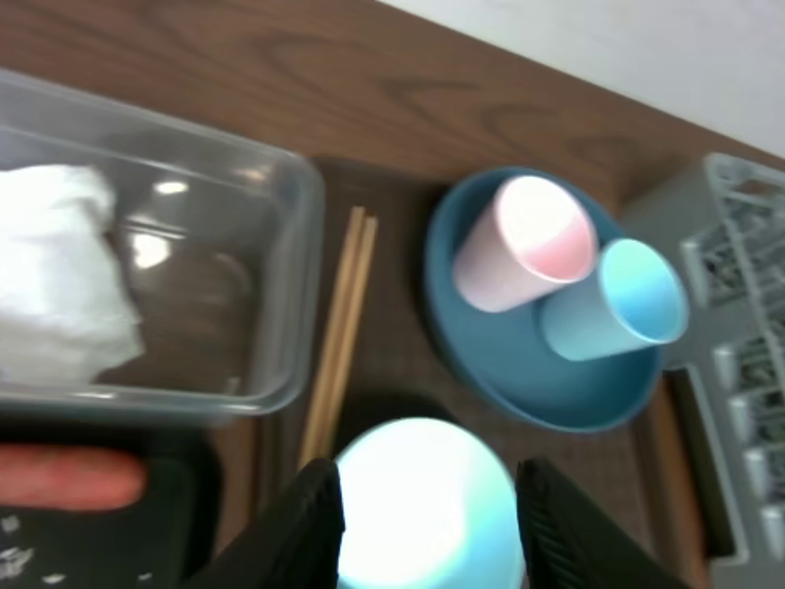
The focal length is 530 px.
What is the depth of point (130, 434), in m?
0.268
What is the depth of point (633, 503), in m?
0.399
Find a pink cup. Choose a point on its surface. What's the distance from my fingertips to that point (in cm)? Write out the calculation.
Where the fingertips would meet: at (424, 483), depth ≈ 9.5 cm
Pink cup: at (522, 215), depth ≈ 36.4 cm
Forward = object depth − fingertip depth = 36.4 − 9.5 = 26.9 cm
Right of the fingertips ≈ 6.4 cm
Down from the fingertips ≈ -8.9 cm
Distance = √(forward² + right² + down²) = √(26.9² + 6.4² + (-8.9)²) = 29.0 cm
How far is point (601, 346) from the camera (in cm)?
37.1
